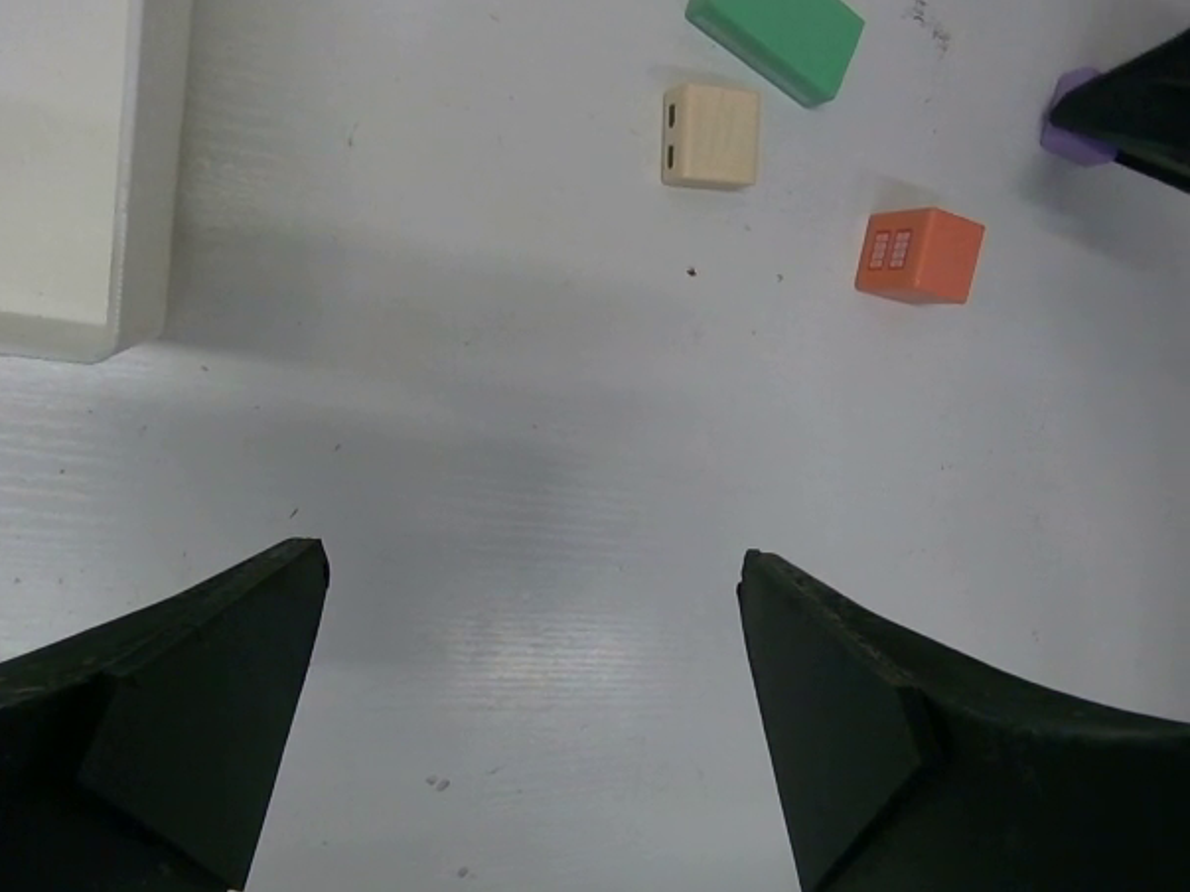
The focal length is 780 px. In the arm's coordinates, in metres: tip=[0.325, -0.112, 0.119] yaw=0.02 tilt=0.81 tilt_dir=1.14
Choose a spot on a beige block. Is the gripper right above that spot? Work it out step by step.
Beige block: pixel (709, 119)
Where the gripper would land: (399, 475)
Error right in the picture ~ 0.098 m
Error up in the picture ~ 0.114 m
Picture right, in the arm's axes = (cos(yaw), sin(yaw)) = (cos(0.02), sin(0.02)) = (1.000, 0.020)
Picture up, in the arm's axes = (-sin(yaw), cos(yaw)) = (-0.020, 1.000)
Move = error right * picture right + error up * picture up = 0.098 * (1.000, 0.020) + 0.114 * (-0.020, 1.000) = (0.096, 0.116) m
New position = tip + move = (0.325, -0.112) + (0.096, 0.116) = (0.421, 0.004) m
Length of the move = sqrt(0.096**2 + 0.116**2) = 0.151 m
Lined up (within 0.02 m)? 0.151 >= 0.02, so no
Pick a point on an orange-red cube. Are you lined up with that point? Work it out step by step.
Orange-red cube: pixel (920, 257)
Where the gripper would land: (399, 475)
Error right in the picture ~ 0.182 m
Error up in the picture ~ 0.073 m
Picture right, in the arm's axes = (cos(yaw), sin(yaw)) = (cos(0.02), sin(0.02)) = (1.000, 0.020)
Picture up, in the arm's axes = (-sin(yaw), cos(yaw)) = (-0.020, 1.000)
Move = error right * picture right + error up * picture up = 0.182 * (1.000, 0.020) + 0.073 * (-0.020, 1.000) = (0.181, 0.077) m
New position = tip + move = (0.325, -0.112) + (0.181, 0.077) = (0.506, -0.035) m
Length of the move = sqrt(0.181**2 + 0.077**2) = 0.197 m
Lined up (within 0.02 m)? 0.197 >= 0.02, so no
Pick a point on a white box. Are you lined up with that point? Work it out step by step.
White box: pixel (56, 93)
Where the gripper would land: (399, 475)
Error right in the picture ~ -0.085 m
Error up in the picture ~ 0.103 m
Picture right, in the arm's axes = (cos(yaw), sin(yaw)) = (cos(0.02), sin(0.02)) = (1.000, 0.020)
Picture up, in the arm's axes = (-sin(yaw), cos(yaw)) = (-0.020, 1.000)
Move = error right * picture right + error up * picture up = -0.085 * (1.000, 0.020) + 0.103 * (-0.020, 1.000) = (-0.087, 0.101) m
New position = tip + move = (0.325, -0.112) + (-0.087, 0.101) = (0.238, -0.011) m
Length of the move = sqrt((-0.087)**2 + 0.101**2) = 0.133 m
Lined up (within 0.02 m)? 0.133 >= 0.02, so no
